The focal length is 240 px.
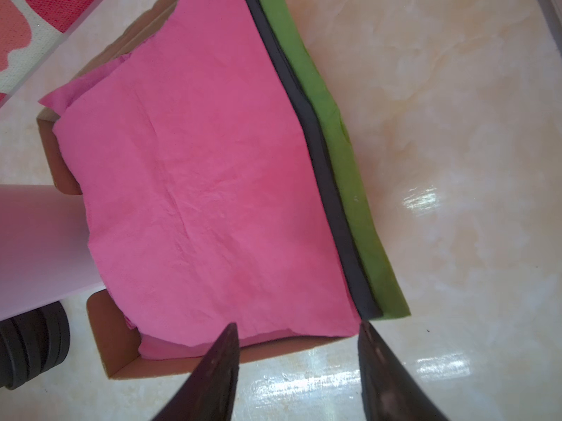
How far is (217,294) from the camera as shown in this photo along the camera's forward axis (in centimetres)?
14.9

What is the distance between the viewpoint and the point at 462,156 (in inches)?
5.42

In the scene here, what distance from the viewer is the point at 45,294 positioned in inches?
8.36

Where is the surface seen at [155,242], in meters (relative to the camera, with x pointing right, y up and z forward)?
(-0.085, -0.020, 0.168)

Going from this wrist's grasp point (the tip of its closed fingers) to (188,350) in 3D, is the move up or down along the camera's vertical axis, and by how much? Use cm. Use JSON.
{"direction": "down", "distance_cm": 4.3}

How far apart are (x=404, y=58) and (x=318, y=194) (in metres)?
0.111

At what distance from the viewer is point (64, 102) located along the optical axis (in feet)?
0.630

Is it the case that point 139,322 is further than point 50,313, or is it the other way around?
point 50,313

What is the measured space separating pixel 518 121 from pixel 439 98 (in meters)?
0.044

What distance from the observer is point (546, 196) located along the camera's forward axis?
0.407 feet

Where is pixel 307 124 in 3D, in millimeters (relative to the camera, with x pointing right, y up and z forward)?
(13, 39, 112)

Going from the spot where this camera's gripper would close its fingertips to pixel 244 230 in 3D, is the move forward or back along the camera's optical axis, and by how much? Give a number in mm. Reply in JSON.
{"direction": "forward", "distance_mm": 40}

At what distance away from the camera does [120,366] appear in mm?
192

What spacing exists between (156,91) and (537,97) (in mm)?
229

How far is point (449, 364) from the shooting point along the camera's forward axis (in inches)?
5.91

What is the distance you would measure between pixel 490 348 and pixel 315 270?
129 mm

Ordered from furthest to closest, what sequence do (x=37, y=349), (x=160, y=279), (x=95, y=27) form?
(x=37, y=349) > (x=95, y=27) > (x=160, y=279)

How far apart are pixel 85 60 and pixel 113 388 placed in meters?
0.338

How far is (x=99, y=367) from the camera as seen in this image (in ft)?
0.950

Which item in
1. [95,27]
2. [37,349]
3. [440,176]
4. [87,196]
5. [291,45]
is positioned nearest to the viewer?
[291,45]

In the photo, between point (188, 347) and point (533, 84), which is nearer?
point (533, 84)

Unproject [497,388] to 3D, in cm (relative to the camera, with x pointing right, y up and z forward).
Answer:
(13.4, -10.3, 14.1)

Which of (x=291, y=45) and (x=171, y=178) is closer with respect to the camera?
(x=291, y=45)

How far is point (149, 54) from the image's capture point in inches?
6.21

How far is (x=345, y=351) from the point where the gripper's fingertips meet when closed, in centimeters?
10.3

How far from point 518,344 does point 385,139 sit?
0.464 ft

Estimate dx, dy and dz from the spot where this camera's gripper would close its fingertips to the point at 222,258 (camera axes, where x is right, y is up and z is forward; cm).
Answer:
(-4.1, 2.1, 4.8)
